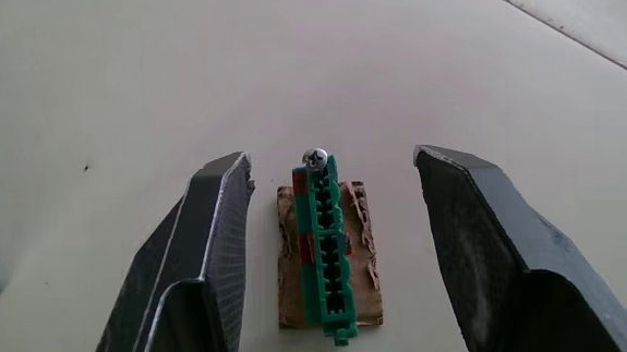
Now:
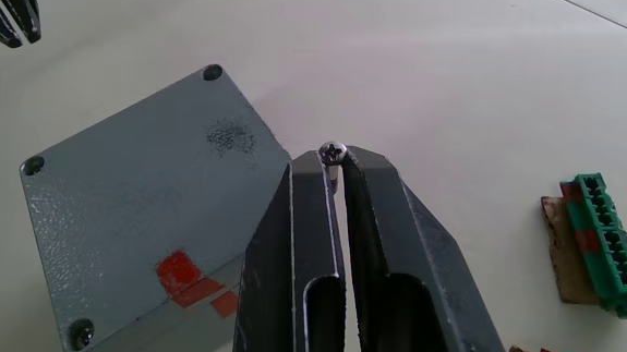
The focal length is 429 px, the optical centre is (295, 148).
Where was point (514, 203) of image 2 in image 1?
hidden
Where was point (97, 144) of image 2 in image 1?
out of view
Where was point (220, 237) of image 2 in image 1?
out of view
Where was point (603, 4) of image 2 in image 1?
out of view
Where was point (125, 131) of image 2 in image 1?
out of view
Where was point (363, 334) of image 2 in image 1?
on the gripper
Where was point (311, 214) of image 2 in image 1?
on the gripper
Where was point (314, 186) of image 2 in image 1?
on the gripper
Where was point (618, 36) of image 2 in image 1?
out of view
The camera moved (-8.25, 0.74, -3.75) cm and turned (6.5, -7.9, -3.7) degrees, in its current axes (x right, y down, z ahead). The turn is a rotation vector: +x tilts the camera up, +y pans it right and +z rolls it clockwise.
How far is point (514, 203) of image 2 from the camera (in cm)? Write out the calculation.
Same point in image 1: hidden, so can't triangulate
Estimated depth ≈ 16.2 cm
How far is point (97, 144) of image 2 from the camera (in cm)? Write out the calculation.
Same point in image 1: out of view, so can't triangulate
Estimated depth ≈ 13.2 cm
